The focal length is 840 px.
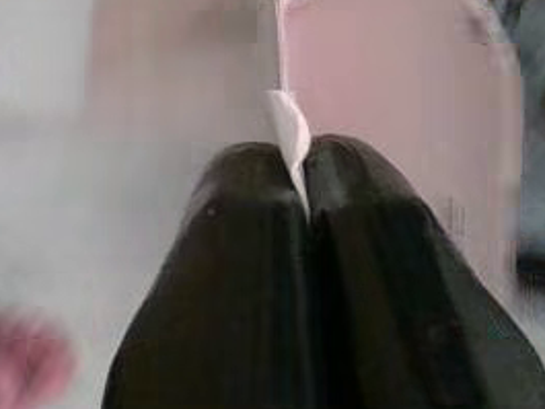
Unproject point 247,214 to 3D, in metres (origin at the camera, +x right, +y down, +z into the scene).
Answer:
(-0.002, 0.001, 0.072)

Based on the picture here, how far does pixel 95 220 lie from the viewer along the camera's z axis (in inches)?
26.57

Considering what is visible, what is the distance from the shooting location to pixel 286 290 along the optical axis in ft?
0.218

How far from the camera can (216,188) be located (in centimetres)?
7.9

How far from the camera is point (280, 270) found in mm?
68

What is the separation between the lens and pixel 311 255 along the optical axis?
0.074m

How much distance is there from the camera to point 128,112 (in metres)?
0.672

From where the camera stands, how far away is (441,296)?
6.6 cm

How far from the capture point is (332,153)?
8.6 cm

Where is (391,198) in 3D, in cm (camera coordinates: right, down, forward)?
(1.0, -0.1, 7.5)

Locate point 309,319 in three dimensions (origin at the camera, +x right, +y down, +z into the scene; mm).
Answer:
(3, 9, 66)

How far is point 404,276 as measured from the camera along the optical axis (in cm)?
6.7
